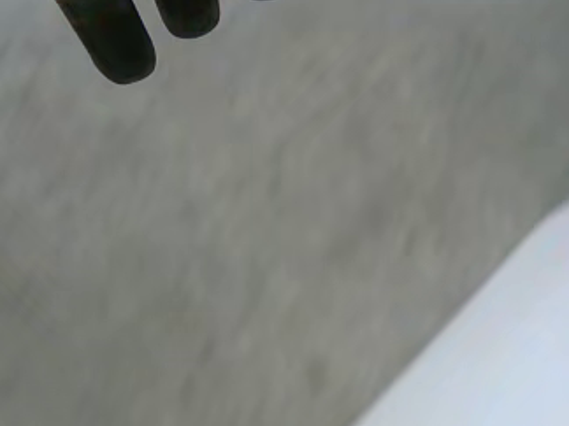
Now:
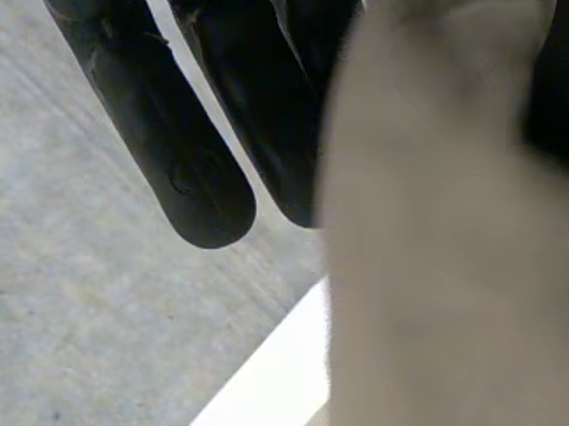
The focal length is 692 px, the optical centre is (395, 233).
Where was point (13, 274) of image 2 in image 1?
out of view
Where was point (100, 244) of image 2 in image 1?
out of view
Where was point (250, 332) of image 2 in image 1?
out of view
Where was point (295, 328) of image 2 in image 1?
out of view
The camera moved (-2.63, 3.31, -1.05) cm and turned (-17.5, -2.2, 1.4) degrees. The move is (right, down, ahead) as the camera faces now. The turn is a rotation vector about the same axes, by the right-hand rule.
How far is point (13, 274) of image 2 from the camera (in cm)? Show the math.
Same point in image 1: out of view, so can't triangulate
Depth by eye ≈ 60.2 cm
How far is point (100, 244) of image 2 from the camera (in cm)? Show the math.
Same point in image 1: out of view, so can't triangulate
Depth by eye ≈ 63.7 cm
